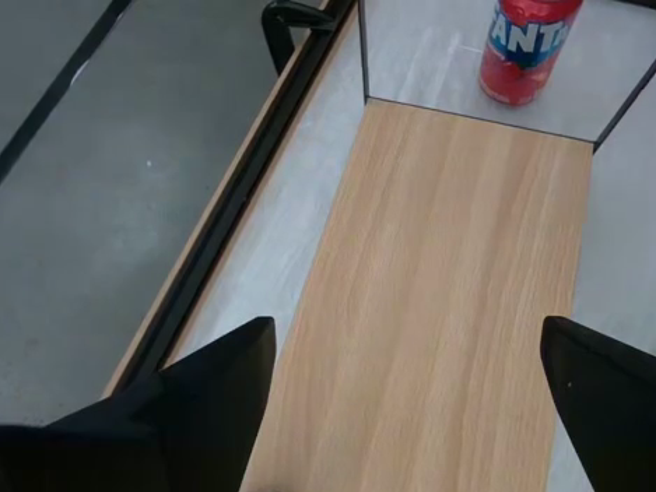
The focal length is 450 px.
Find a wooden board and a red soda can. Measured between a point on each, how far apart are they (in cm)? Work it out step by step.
Wooden board: at (409, 417), depth ~ 31.0 cm
Red soda can: at (533, 21), depth ~ 34.0 cm
Difference in the image plane ~ 30.5 cm
Depth difference = 34.0 - 31.0 = 3.0 cm
Total distance = sqrt(difference in the image plane**2 + depth difference**2) = sqrt(30.5**2 + 3.0**2) = 30.6 cm
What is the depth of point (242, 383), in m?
0.09
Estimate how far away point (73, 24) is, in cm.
159.1
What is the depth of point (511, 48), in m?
0.37
